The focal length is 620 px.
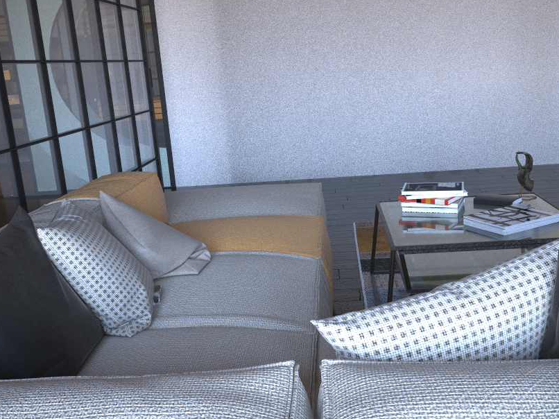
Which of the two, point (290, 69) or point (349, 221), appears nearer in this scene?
point (349, 221)

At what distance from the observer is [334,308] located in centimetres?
278

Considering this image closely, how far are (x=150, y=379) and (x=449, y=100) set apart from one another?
203 inches

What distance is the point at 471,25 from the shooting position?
214 inches

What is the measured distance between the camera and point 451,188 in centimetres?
270

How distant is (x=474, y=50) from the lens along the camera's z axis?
549 cm

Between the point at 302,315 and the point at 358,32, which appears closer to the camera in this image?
the point at 302,315

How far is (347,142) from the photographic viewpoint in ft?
19.0

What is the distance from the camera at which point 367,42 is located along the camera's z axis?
5.55 m

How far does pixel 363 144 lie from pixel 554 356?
15.9 feet

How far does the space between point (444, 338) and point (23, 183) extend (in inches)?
92.6

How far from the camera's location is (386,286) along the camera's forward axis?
297cm

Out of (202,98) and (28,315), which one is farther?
(202,98)

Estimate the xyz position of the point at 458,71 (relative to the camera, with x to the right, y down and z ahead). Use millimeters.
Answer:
(1620, -1255, 5547)

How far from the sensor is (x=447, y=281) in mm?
2454

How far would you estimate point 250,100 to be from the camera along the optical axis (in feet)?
18.9

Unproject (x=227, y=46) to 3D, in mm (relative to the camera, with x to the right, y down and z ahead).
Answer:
(-481, -1502, 5659)

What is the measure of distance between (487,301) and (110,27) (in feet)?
11.9

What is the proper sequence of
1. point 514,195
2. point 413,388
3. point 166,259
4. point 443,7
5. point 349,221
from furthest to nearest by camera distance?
point 443,7 → point 349,221 → point 514,195 → point 166,259 → point 413,388

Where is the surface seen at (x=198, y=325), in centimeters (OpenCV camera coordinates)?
(-23, 33, 174)

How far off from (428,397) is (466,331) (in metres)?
0.23

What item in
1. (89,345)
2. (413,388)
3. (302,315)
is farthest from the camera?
(302,315)

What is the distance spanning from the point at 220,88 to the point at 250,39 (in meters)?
0.53
